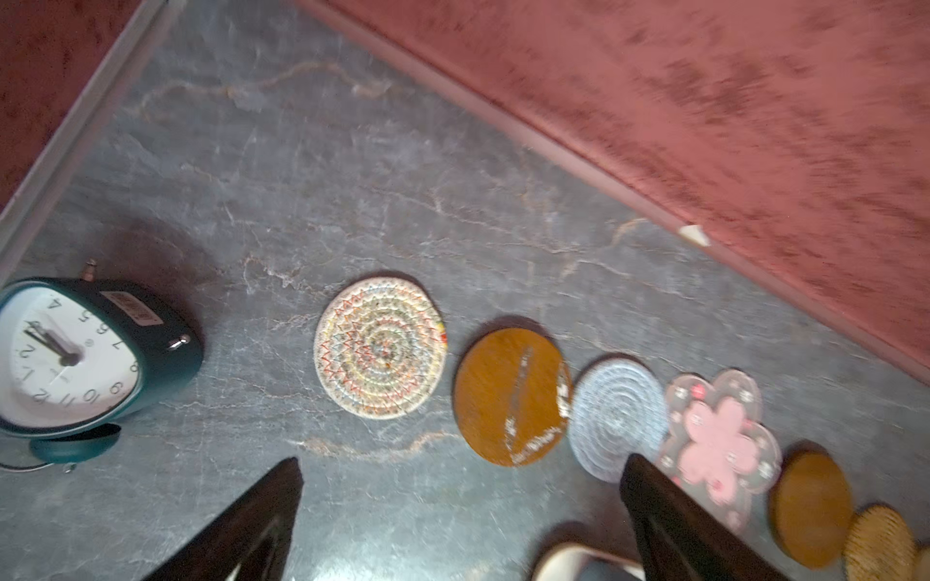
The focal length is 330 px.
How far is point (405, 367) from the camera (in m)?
0.27
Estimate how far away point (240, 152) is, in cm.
26.3
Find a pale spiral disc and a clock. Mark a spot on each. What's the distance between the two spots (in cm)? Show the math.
Pale spiral disc: pixel (380, 348), depth ≈ 26.8 cm
Clock: pixel (91, 361), depth ≈ 18.2 cm
Difference across the image ≈ 14.2 cm
Depth difference = 26.8 - 18.2 = 8.6 cm
Straight-line distance = √(difference across the image² + depth difference²) = √(14.2² + 8.6²) = 16.6 cm
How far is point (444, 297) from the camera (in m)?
0.29
